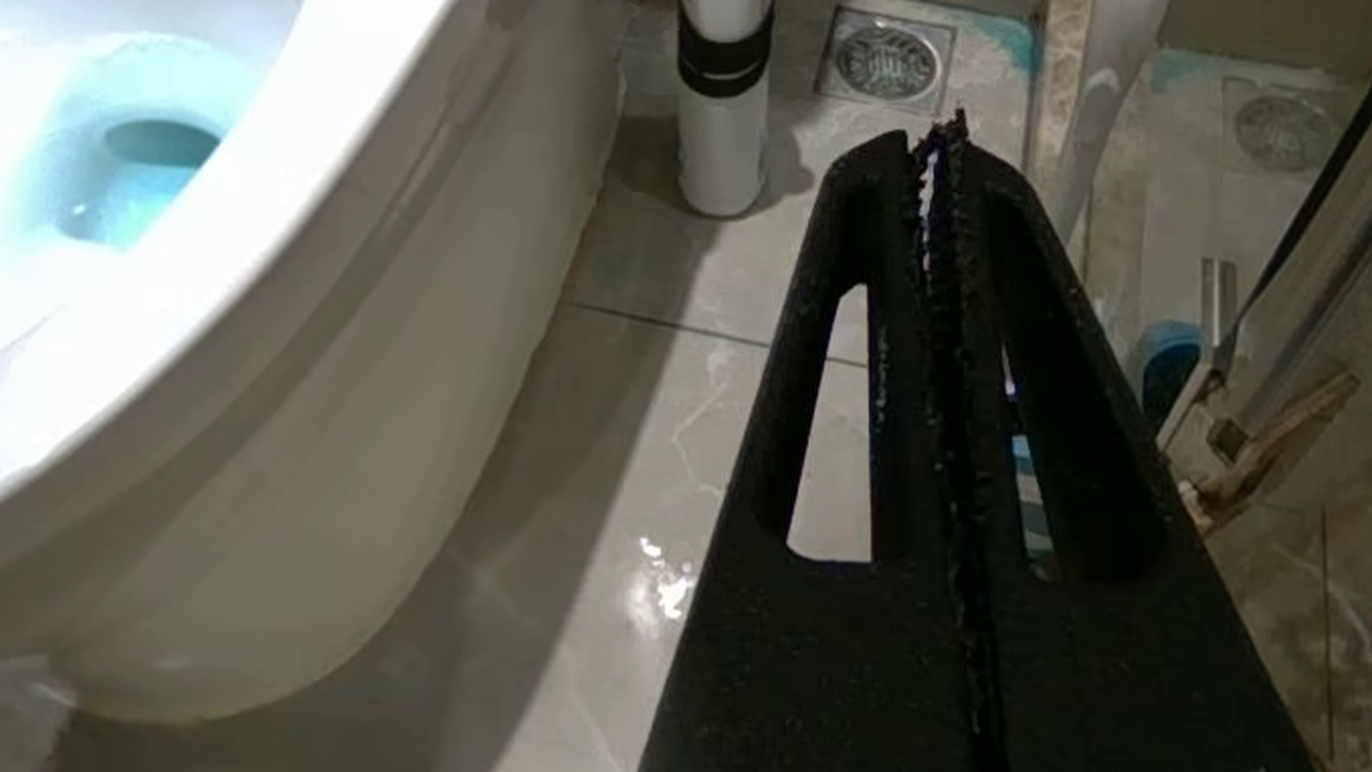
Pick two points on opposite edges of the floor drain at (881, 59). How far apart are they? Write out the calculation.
Real size: about 9.6 cm
Endpoints: (828, 49), (945, 71)
Size in the image = sqrt((945 - 828)^2 + (71 - 49)^2) = 119 px
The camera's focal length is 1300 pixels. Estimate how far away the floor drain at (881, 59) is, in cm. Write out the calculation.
Depth = focal length * real size / size in the image = 1300 * 9.6 / 119 = 104.9 cm
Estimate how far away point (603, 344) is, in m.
0.882
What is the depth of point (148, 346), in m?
0.392
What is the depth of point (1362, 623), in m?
0.769
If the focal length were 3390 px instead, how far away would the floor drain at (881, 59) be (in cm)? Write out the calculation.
Depth = focal length * real size / size in the image = 3390 * 9.6 / 119 = 273.5 cm
